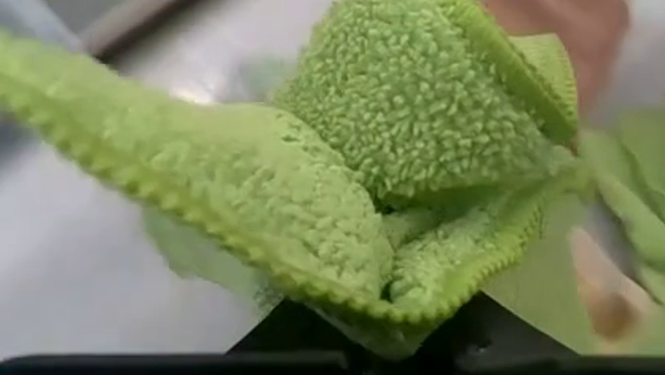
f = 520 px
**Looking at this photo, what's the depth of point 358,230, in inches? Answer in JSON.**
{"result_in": 3.6}

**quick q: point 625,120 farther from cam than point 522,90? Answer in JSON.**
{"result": true}

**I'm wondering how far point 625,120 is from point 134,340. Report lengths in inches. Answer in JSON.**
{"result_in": 16.4}

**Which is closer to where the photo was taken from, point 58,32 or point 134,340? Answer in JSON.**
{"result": "point 58,32"}

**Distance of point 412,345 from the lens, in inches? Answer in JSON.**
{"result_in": 2.9}

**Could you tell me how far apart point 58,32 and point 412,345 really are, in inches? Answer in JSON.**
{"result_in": 10.6}

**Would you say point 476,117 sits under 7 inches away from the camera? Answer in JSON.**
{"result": true}

